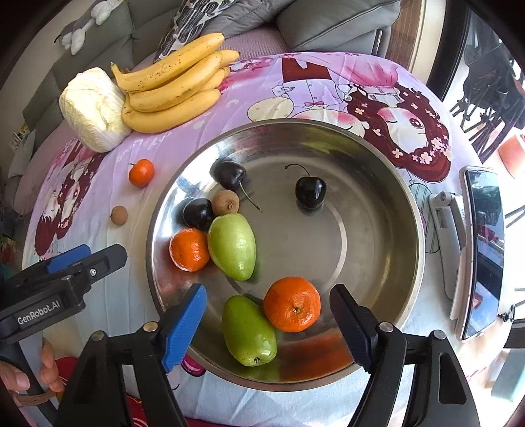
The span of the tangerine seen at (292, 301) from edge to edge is 3.8 cm.
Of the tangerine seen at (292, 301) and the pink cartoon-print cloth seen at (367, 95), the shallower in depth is the tangerine.
